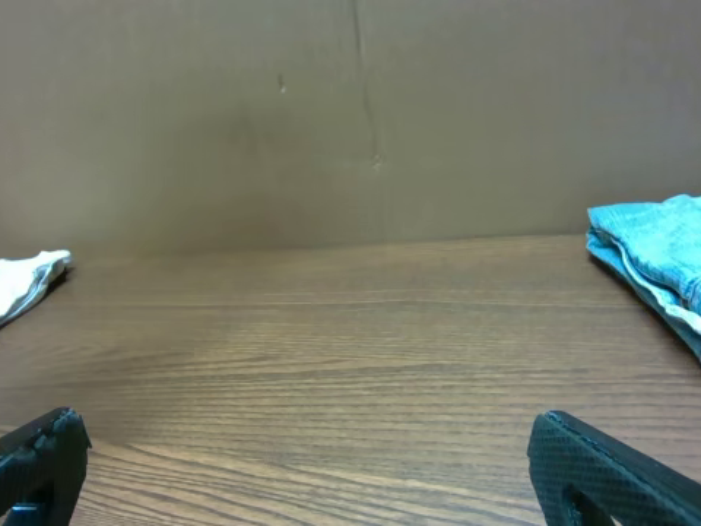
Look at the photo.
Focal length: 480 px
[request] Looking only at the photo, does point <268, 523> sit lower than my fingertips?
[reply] Yes.
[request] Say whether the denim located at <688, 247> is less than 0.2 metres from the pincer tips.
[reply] No.
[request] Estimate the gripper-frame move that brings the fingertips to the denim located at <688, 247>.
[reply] Right: 0.302 metres, down: 0.074 metres and forward: 0.275 metres.
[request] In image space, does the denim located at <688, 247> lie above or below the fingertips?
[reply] Above.
